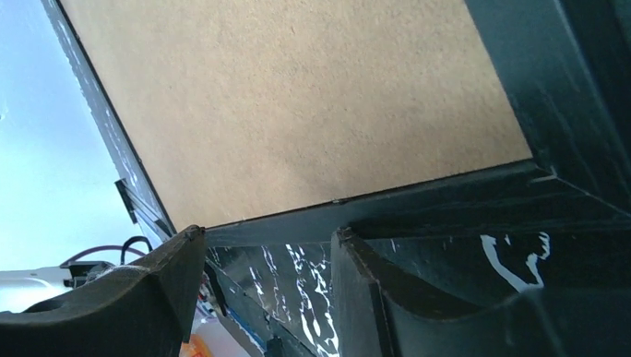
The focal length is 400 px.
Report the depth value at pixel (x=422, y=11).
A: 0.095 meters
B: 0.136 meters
A
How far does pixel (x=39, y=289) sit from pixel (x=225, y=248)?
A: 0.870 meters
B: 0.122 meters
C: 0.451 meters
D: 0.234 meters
D
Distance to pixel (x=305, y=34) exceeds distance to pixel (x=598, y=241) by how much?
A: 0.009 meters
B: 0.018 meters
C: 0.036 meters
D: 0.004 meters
C
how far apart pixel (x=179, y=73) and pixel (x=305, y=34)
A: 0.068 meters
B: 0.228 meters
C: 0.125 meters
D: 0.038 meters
C
